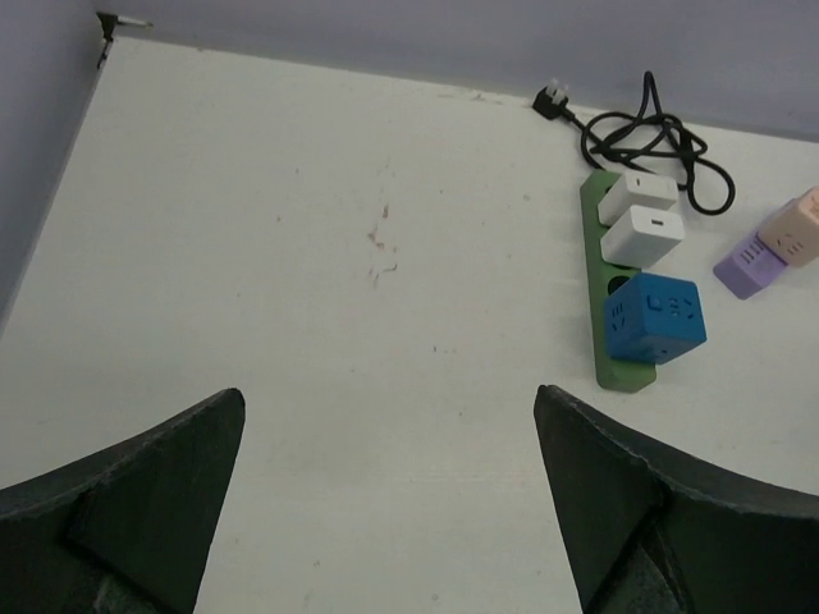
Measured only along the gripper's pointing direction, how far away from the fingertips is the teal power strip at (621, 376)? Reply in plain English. I'd say 17 cm.
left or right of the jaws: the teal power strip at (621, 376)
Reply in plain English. For the teal power strip at (621, 376), it's right.
